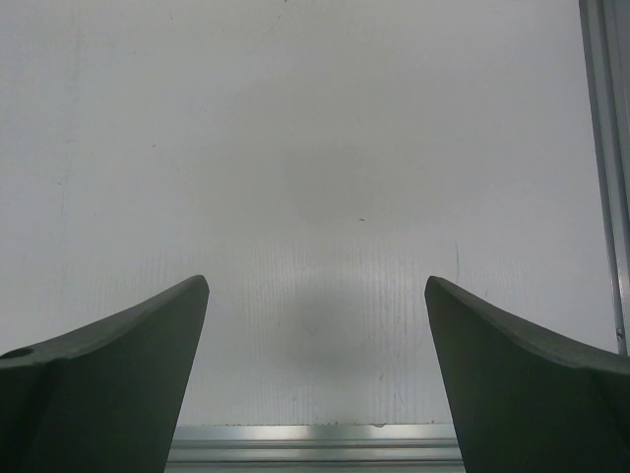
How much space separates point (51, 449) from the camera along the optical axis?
6.5cm

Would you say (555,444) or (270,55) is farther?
(270,55)

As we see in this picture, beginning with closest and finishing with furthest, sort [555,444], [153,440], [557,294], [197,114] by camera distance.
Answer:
[555,444], [153,440], [557,294], [197,114]

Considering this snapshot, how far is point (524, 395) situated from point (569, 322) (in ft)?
1.07

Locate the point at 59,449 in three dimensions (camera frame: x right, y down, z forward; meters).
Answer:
(-0.047, 0.039, 0.067)

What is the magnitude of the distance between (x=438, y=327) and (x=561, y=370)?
6.7 centimetres

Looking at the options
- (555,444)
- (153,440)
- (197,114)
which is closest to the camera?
(555,444)

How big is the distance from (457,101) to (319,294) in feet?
0.76

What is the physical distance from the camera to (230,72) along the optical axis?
1.260 feet

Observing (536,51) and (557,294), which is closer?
(557,294)

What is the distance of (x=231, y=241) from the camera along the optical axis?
35.9 cm

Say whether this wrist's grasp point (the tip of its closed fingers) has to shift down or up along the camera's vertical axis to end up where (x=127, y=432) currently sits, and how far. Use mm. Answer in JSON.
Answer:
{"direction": "down", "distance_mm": 28}

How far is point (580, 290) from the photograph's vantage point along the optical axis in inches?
13.66

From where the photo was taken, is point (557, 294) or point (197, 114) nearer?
point (557, 294)

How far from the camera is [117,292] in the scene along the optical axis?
1.165 ft

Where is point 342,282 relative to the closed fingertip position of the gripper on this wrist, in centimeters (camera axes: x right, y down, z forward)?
(2.0, 2.5, 20.2)

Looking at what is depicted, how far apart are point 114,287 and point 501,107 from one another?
0.41m

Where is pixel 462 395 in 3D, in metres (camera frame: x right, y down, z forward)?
(0.041, 0.047, 0.110)

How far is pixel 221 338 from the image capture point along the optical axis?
13.67 inches

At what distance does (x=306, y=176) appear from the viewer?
0.37 metres

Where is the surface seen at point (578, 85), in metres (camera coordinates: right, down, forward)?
(0.254, -0.148, 0.377)

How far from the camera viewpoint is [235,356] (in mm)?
345

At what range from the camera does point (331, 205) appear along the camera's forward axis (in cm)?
36.1

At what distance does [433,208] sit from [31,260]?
0.39 meters

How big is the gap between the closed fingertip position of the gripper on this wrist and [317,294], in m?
0.20

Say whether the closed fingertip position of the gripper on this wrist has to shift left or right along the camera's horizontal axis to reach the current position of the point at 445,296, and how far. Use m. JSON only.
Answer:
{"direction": "right", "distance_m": 0.042}

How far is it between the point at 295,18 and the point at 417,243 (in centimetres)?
26.1
